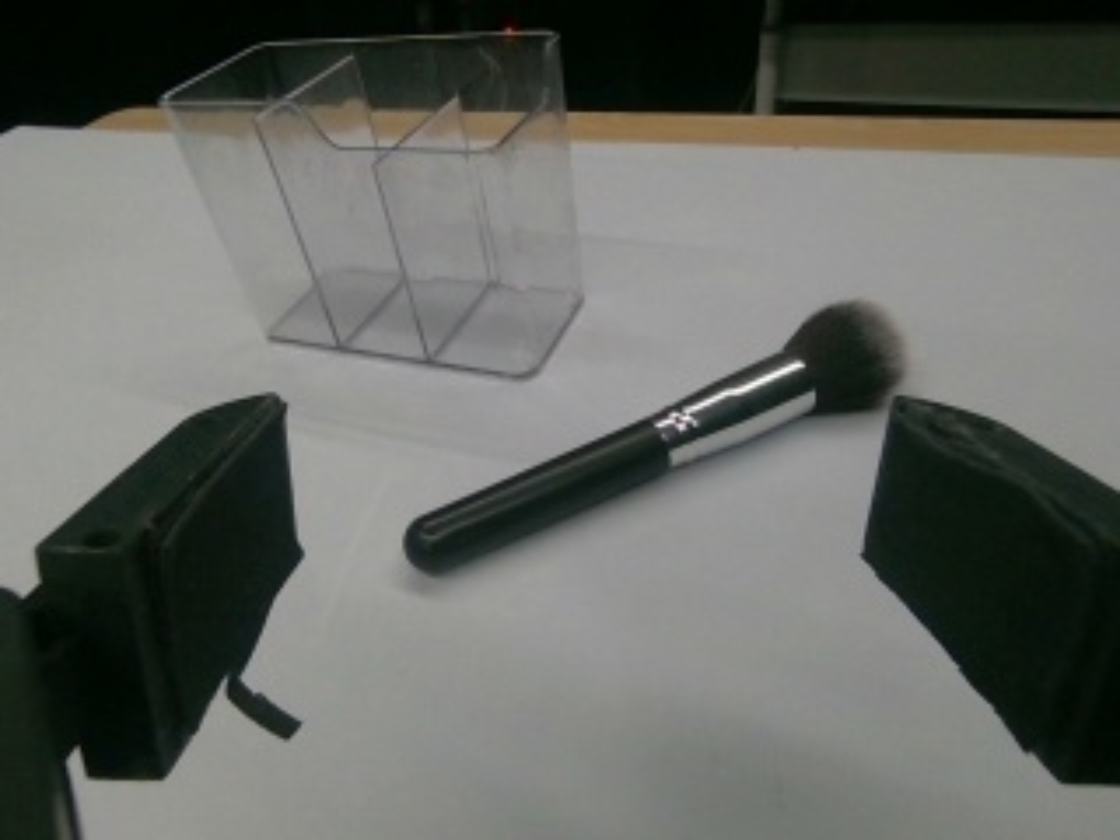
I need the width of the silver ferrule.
1.9cm
